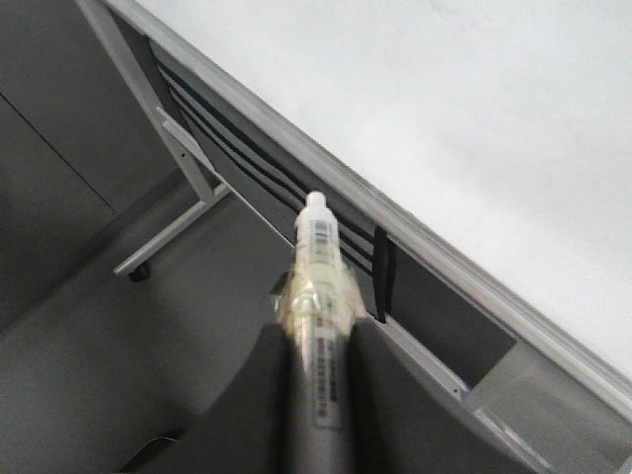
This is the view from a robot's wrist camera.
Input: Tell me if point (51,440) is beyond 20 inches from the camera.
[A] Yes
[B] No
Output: A
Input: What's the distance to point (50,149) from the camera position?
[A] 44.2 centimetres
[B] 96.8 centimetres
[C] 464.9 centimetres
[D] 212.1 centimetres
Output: B
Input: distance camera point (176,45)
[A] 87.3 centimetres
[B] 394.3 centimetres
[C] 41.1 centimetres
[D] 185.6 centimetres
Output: C
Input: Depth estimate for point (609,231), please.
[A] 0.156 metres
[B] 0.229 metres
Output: B
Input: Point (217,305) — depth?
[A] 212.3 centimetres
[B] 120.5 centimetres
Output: B
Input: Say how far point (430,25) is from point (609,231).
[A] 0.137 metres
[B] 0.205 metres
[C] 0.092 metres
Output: A
